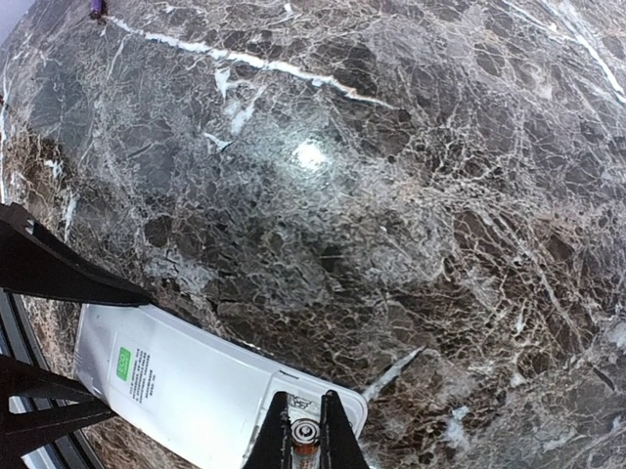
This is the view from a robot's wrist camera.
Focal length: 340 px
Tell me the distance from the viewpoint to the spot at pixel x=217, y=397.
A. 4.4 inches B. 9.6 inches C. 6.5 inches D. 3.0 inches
A
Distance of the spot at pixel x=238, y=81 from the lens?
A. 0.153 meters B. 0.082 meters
A
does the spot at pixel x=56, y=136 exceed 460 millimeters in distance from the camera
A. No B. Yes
A
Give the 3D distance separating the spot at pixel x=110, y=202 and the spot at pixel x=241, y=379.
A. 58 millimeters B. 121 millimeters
B
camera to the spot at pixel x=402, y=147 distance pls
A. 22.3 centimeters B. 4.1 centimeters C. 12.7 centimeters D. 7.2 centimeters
C
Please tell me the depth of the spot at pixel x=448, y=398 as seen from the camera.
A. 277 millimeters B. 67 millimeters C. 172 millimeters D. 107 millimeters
D
